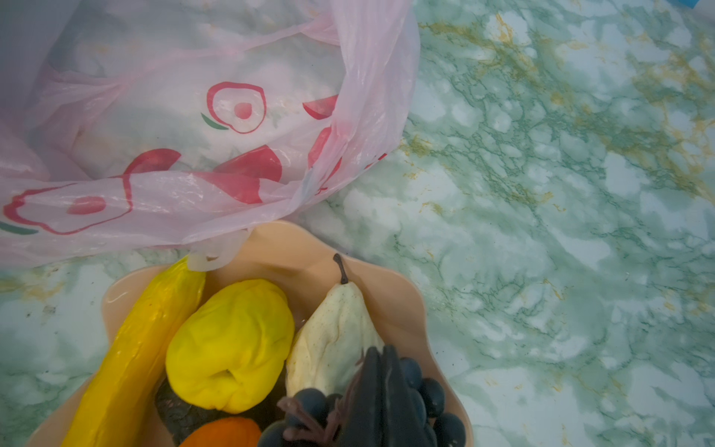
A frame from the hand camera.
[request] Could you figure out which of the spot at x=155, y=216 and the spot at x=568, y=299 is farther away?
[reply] The spot at x=568, y=299.
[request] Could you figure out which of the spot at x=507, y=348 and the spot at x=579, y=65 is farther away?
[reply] The spot at x=579, y=65.
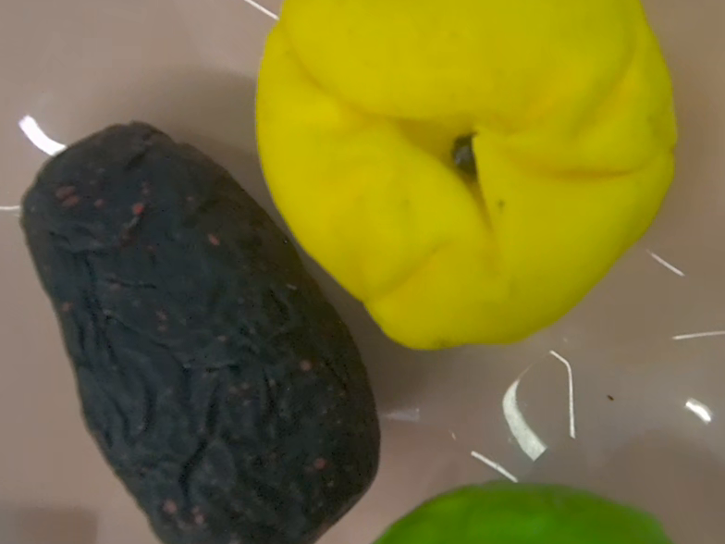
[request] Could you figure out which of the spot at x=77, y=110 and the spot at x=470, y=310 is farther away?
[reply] The spot at x=77, y=110.
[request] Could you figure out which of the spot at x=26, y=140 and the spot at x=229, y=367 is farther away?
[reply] The spot at x=26, y=140.
